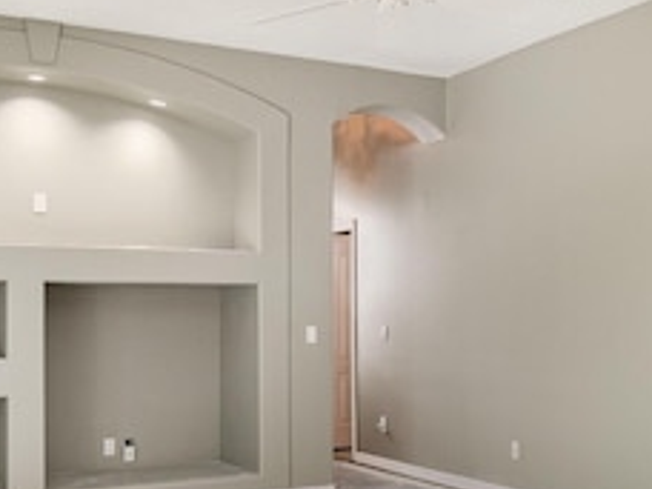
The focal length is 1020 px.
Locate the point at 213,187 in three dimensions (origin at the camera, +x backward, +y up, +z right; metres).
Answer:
(-7.40, 0.38, -0.77)

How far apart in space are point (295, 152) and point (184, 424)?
6.79ft

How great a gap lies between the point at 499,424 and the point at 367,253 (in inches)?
87.2

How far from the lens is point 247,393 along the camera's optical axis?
23.2 feet

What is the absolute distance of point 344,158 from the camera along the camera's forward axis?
8.92 metres

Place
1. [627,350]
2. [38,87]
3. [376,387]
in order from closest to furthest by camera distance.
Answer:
[627,350]
[38,87]
[376,387]

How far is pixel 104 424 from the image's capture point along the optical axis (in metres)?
7.07

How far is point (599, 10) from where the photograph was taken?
6029mm

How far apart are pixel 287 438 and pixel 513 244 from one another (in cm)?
203

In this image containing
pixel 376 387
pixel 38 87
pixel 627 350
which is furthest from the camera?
pixel 376 387

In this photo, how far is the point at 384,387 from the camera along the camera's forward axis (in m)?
8.32

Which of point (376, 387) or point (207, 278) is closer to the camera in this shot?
point (207, 278)

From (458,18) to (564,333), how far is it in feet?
6.63

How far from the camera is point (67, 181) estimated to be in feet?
22.8

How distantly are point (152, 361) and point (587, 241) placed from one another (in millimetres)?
3111

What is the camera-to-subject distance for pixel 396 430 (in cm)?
814

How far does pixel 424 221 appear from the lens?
7.85 m

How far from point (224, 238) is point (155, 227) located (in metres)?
0.50

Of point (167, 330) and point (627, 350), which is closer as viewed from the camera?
point (627, 350)

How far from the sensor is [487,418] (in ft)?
23.1

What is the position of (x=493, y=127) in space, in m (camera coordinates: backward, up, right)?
(-7.13, 0.80, 1.17)

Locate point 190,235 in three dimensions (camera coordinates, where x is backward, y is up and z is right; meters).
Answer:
(-7.31, 0.04, -0.92)
